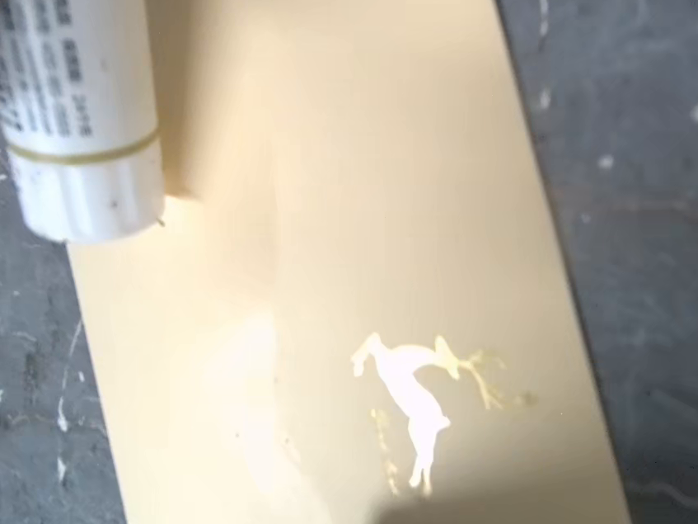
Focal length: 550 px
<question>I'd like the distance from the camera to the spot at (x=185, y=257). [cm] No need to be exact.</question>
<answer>12 centimeters.</answer>
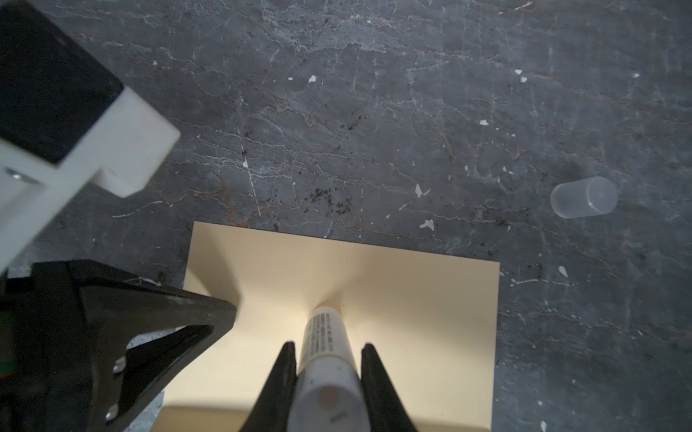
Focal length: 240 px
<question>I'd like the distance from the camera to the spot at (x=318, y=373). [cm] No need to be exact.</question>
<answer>7 centimeters.</answer>
